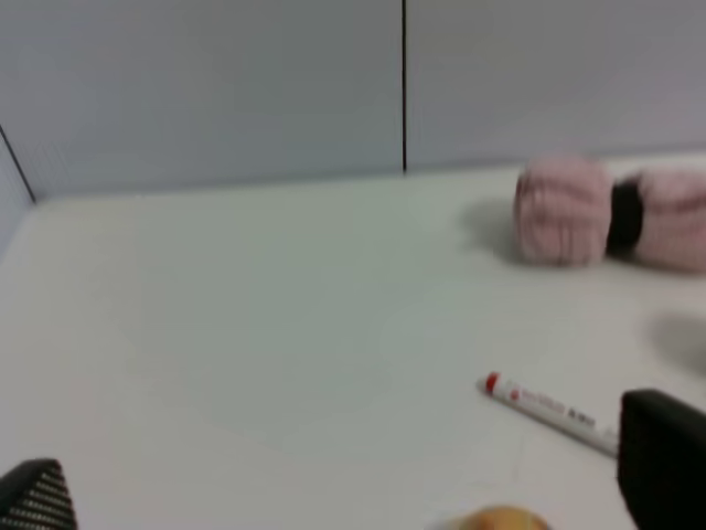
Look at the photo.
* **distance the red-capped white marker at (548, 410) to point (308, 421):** 6.9 in
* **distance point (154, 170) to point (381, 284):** 11.9 in
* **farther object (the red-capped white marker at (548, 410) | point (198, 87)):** point (198, 87)
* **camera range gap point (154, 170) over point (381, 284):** 5.1 in
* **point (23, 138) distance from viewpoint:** 28.2 in
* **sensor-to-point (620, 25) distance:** 26.2 in
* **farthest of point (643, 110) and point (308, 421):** point (643, 110)
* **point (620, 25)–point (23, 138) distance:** 24.5 in
